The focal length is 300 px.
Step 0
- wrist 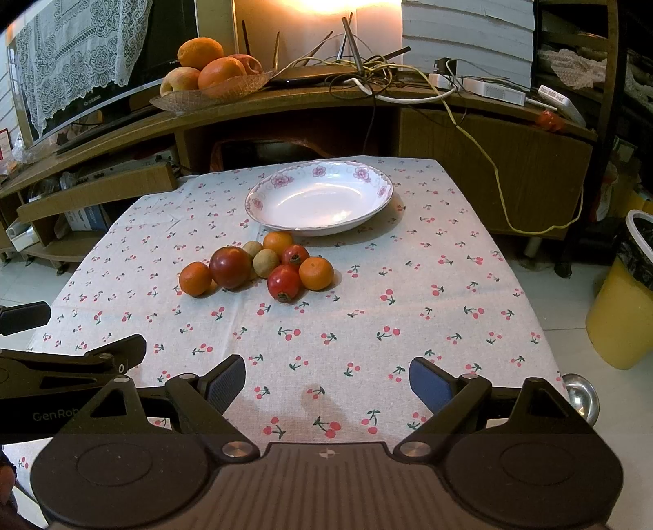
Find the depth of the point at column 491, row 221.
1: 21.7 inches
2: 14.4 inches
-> 1
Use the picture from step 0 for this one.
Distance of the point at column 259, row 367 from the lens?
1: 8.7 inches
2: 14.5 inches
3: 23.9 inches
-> 1
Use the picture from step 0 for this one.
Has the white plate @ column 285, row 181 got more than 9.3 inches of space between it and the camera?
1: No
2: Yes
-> 2
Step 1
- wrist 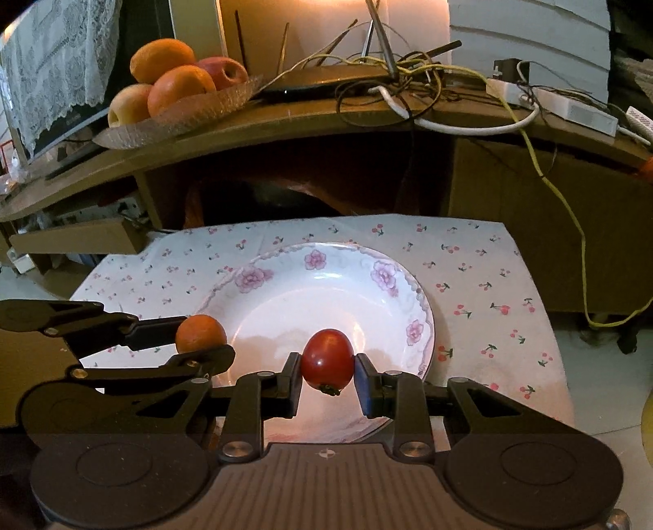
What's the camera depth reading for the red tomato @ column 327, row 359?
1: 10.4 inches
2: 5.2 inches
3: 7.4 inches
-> 2
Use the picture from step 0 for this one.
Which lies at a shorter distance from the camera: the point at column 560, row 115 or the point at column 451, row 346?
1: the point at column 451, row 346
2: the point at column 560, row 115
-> 1
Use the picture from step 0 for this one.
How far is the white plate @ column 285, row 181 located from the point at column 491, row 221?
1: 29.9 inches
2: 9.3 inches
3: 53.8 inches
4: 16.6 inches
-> 4
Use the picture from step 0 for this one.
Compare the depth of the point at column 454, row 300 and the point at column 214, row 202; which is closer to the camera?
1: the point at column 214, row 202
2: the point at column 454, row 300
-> 2
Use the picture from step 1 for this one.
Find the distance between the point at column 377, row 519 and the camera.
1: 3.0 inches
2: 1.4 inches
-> 2
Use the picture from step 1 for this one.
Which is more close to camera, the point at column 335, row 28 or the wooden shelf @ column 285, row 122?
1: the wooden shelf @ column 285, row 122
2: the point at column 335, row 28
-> 1
